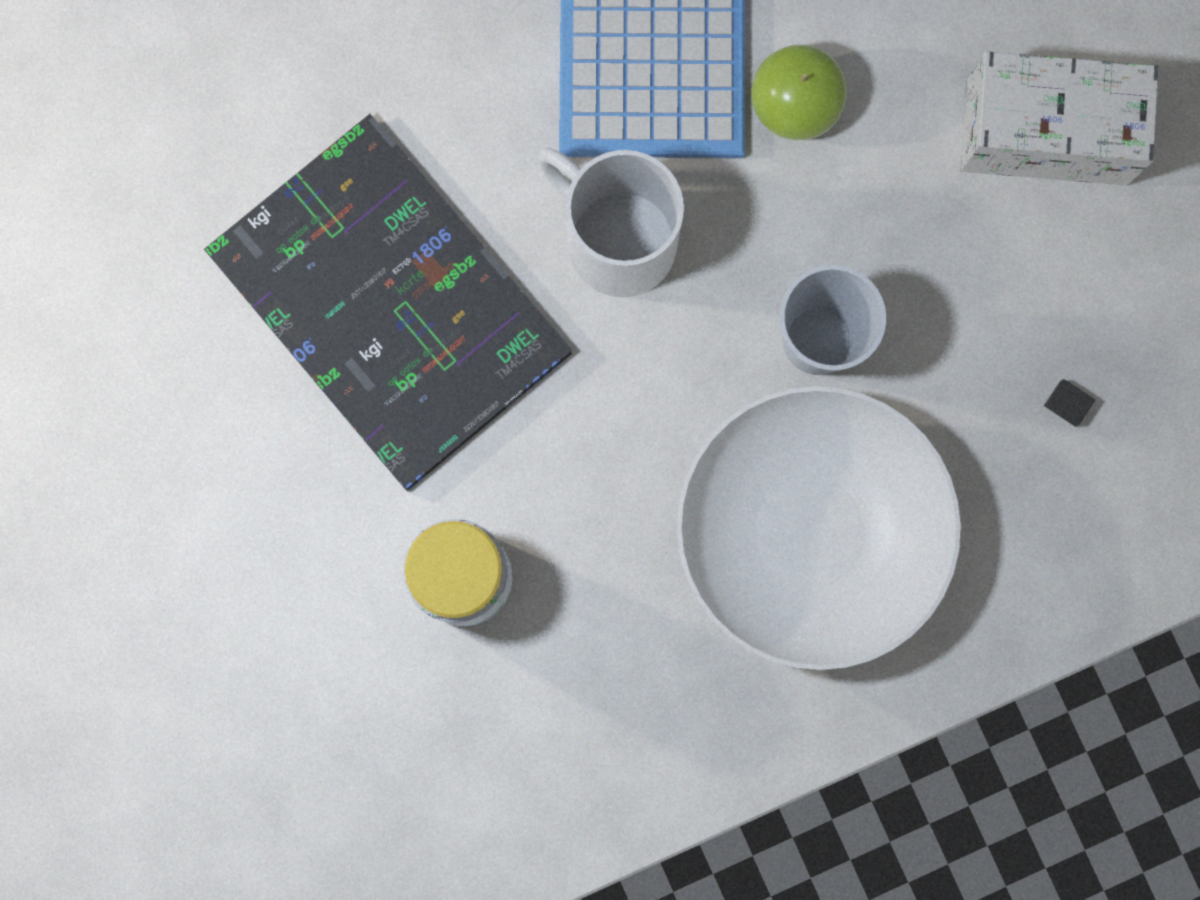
I'd like the distance from the camera to the book seen at x=388, y=301. I need it in m. Format: JSON
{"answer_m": 1.41}
I'd like the distance from the camera to the cup seen at x=831, y=319. I need it in m. Format: JSON
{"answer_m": 1.43}
I'd like the distance from the camera to the box seen at x=1059, y=118. I need it in m. Format: JSON
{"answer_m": 1.37}
I'd like the distance from the camera to the bowl seen at x=818, y=528. I need it in m. Format: JSON
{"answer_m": 1.41}
I'd like the distance from the camera to the spot at x=1147, y=121. I need it in m. Format: JSON
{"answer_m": 1.37}
I'd like the distance from the camera to the spot at x=985, y=804. I need it in m. Format: JSON
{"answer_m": 2.32}
Work out how far the spot at x=718, y=545 is from the camera's viewpoint. I need it in m. Format: JSON
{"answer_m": 1.40}
How far is the box seen at x=1059, y=118 located from the spot at x=1147, y=121? I need it in m. Format: JSON
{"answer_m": 0.06}
